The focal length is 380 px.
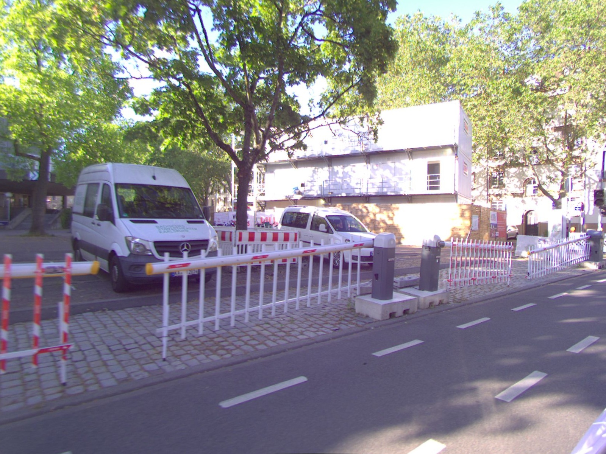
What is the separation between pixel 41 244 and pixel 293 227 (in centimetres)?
1047

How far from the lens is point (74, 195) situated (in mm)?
10096

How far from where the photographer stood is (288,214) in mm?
13992

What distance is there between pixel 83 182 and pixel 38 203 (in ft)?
45.9

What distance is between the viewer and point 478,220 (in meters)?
21.8

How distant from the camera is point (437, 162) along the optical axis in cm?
2452

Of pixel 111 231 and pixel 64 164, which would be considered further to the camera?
pixel 64 164

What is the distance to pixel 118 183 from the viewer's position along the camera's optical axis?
7.83 m

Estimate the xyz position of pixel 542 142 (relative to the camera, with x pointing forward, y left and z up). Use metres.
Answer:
(33.58, -21.91, 7.48)

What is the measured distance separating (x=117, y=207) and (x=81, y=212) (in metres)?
2.69

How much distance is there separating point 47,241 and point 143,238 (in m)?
12.8

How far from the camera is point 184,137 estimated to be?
11029 mm

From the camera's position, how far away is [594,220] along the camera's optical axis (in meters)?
34.5

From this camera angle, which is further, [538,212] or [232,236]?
[538,212]

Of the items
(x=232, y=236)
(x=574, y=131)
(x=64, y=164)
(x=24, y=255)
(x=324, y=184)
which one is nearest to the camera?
(x=232, y=236)

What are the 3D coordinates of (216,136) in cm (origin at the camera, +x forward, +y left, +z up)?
(1066, 244, 246)

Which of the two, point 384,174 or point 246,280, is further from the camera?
point 384,174

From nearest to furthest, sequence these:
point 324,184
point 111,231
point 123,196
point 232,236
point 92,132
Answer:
point 111,231
point 123,196
point 232,236
point 92,132
point 324,184

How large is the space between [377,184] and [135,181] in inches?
776

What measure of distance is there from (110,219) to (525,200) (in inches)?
1658

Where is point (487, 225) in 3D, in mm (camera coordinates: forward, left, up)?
(23629, -11825, 87)

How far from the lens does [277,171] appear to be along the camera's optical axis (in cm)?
3014

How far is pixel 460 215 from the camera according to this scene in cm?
2133
